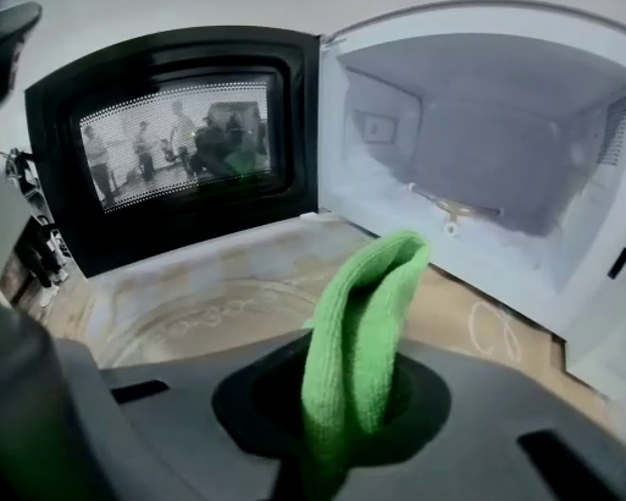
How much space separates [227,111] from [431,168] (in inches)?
14.07

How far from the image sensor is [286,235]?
246 mm

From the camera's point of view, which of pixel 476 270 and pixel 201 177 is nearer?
pixel 476 270

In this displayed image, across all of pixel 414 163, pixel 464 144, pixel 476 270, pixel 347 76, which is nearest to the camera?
pixel 476 270

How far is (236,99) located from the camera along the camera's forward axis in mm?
163

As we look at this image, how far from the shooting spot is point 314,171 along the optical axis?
235mm

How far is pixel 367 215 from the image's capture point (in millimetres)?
225

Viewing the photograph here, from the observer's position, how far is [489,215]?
207 millimetres

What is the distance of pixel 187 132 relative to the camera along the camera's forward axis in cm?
16.7

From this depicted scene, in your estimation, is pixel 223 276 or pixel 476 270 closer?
pixel 476 270

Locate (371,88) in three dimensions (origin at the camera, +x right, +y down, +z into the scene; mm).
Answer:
(80, -237, 203)

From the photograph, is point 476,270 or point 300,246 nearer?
point 476,270

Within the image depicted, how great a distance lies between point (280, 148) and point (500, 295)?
0.291 metres

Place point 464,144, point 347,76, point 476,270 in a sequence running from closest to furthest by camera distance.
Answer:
point 476,270 → point 347,76 → point 464,144

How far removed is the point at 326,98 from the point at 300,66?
0.049 m

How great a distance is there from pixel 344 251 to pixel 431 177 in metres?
0.255

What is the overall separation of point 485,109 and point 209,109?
40.2 centimetres

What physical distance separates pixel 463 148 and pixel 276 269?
36.5 cm

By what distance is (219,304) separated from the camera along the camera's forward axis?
6.18 inches

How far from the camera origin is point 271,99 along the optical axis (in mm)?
175

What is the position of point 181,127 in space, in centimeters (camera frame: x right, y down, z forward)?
(-15.3, -13.4, 16.2)

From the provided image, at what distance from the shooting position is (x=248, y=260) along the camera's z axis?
0.204 meters

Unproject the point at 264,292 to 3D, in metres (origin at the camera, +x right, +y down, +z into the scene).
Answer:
(-0.045, 0.039, 0.168)
